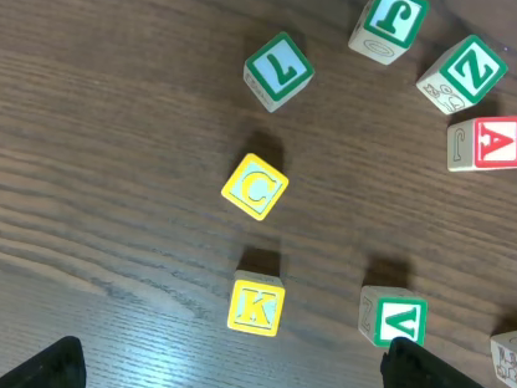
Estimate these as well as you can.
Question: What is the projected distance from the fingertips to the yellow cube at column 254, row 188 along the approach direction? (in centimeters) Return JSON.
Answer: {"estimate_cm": 14.7}

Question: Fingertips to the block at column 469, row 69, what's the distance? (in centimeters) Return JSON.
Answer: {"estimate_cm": 22.7}

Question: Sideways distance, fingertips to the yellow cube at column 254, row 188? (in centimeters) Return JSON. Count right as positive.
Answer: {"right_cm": 1.4}

